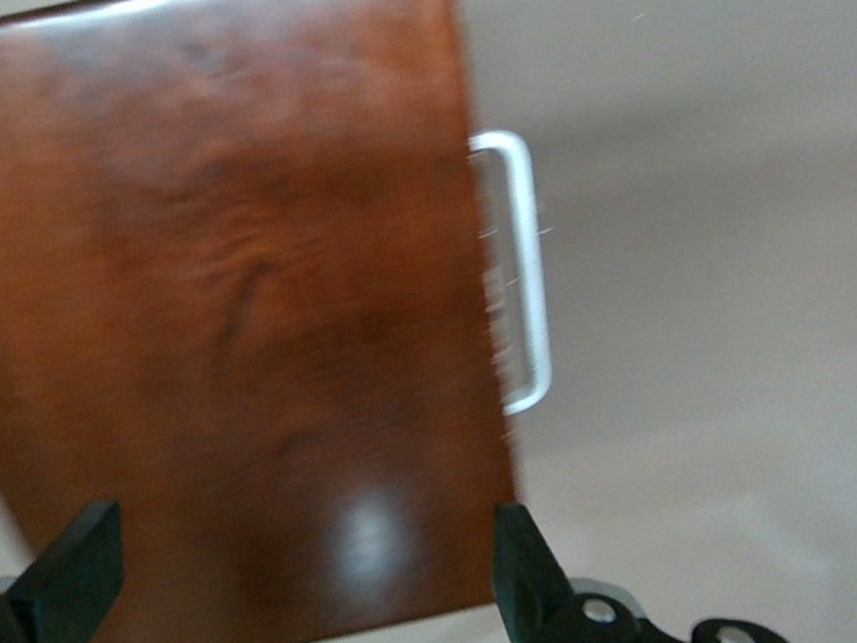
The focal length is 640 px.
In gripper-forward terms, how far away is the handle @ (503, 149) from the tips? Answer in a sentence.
The forward offset of the handle @ (503, 149) from the gripper's fingertips along the gripper's pointing direction is 13 in.
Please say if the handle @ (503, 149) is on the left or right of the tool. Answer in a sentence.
To reach the handle @ (503, 149), the hand has to go right.
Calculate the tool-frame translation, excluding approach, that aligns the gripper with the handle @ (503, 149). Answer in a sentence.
To line the gripper up with the handle @ (503, 149) in its own frame, it should move 5 in to the right and 5 in up.
